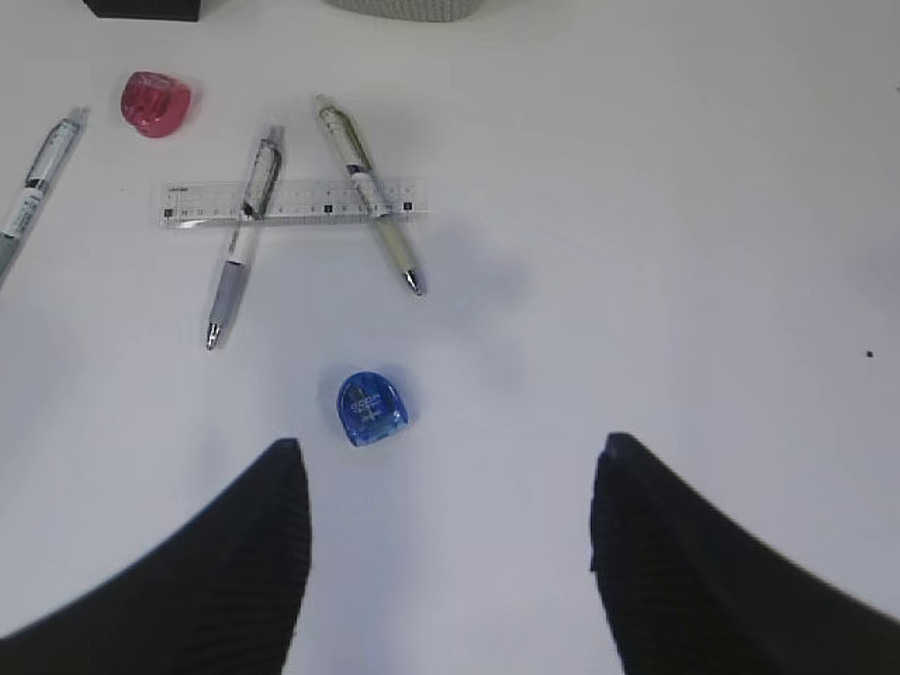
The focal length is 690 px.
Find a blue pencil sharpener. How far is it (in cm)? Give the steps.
Position in the image: (373, 415)
Edge pixels: (353, 375), (384, 438)
Span in the image = sqrt((384 - 353)**2 + (438 - 375)**2) = 70 px
Physical span ~ 4.1 cm
Distance from the camera = focal length * physical span / span in the image = 690 * 4.1 / 70 = 40.4 cm
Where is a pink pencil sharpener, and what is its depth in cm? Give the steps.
Position in the image: (155, 99)
Edge pixels: (139, 133), (167, 76)
Span in the image = sqrt((167 - 139)**2 + (133 - 76)**2) = 64 px
Physical span ~ 4.1 cm
Distance from the camera = focal length * physical span / span in the image = 690 * 4.1 / 64 = 44.2 cm
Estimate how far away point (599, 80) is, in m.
0.453
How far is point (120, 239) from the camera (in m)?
0.442
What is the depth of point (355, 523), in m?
0.403
